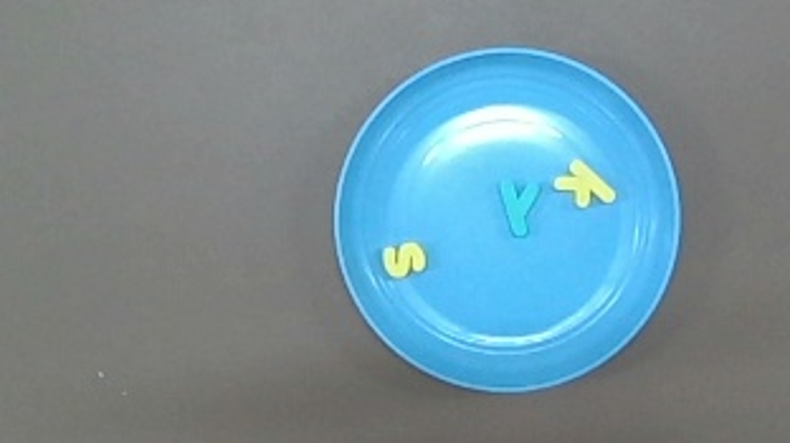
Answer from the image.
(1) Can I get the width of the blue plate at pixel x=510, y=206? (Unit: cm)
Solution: 19.7
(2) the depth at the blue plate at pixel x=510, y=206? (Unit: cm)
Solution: 57.5
